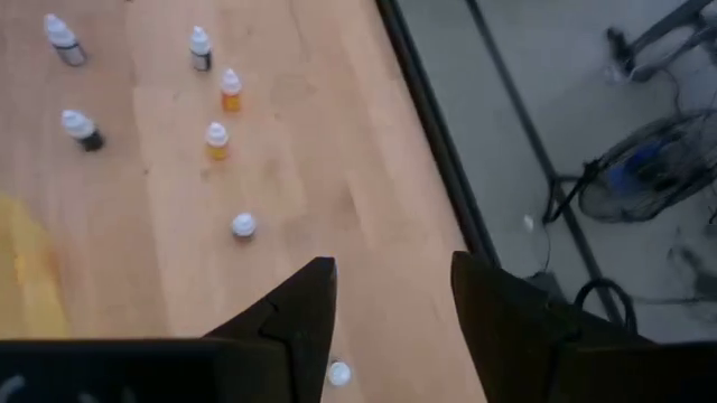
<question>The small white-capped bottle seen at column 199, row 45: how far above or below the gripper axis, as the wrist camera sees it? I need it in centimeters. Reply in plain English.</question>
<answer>Shift 7.7 centimeters up to line up.</answer>
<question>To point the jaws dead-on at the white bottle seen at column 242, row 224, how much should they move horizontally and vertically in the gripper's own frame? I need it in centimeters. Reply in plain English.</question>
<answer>Shift 10.8 centimeters to the left and 6.6 centimeters down.</answer>
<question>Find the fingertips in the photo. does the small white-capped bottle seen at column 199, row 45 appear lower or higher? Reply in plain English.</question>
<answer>The small white-capped bottle seen at column 199, row 45 is higher in the photo.</answer>
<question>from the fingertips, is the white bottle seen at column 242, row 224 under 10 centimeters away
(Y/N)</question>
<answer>N</answer>
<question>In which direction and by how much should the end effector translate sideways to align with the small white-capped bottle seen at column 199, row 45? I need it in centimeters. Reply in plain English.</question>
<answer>Looks like 16.9 centimeters to the left.</answer>
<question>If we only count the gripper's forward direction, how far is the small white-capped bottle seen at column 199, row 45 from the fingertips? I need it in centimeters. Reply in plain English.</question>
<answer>29.0 centimeters along the approach axis.</answer>
